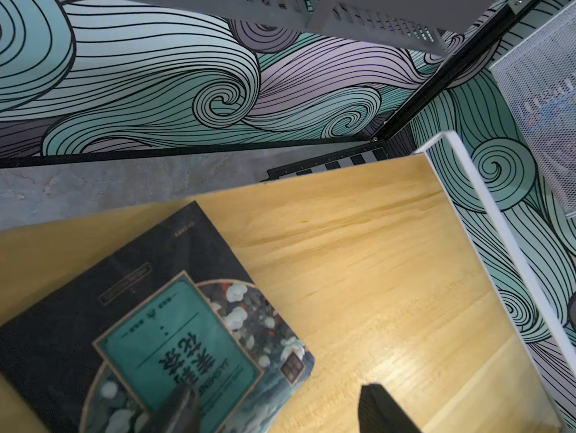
Question: Must the jaws be moved left so they line up with the teal-faced black square sachet @ (x=162, y=345)?
Answer: yes

Question: In the image, to point at the teal-faced black square sachet @ (x=162, y=345), up or down for the end effector?
Answer: up

Question: How much farther forward along the gripper's axis is the teal-faced black square sachet @ (x=162, y=345) than the fingertips, in centimetres?
Answer: 1.2

